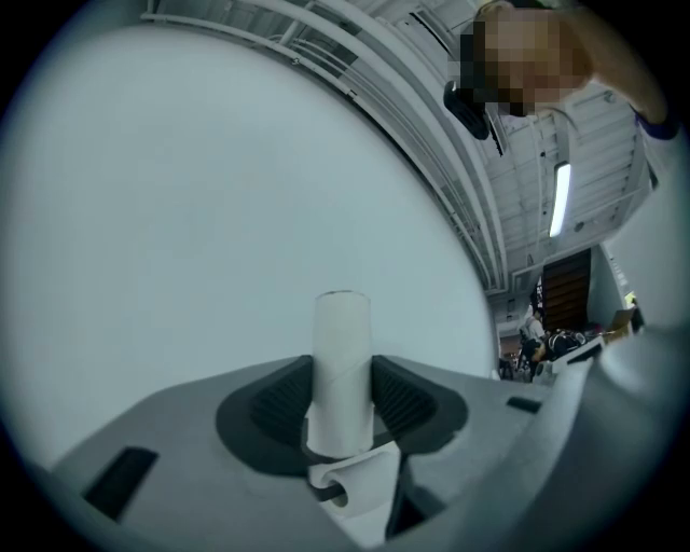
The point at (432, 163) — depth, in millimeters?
Roughly 1066 mm from the viewpoint.
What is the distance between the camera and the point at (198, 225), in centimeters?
Approximately 17.5 cm.
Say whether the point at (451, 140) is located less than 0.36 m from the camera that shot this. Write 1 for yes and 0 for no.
0
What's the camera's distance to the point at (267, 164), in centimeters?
Its depth is about 27.5 cm.
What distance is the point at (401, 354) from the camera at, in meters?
Somewhere near 0.383 m.
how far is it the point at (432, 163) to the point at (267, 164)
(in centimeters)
Somewhere around 136.0 cm.
